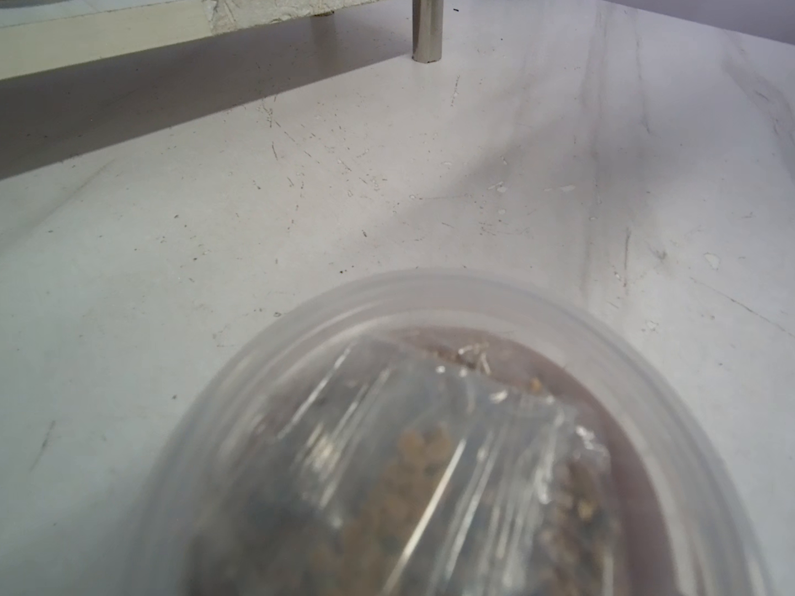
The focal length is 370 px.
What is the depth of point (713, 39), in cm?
38.8
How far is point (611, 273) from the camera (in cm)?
16.0
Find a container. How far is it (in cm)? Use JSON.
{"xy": [566, 519], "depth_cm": 7.8}
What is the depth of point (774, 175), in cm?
21.8
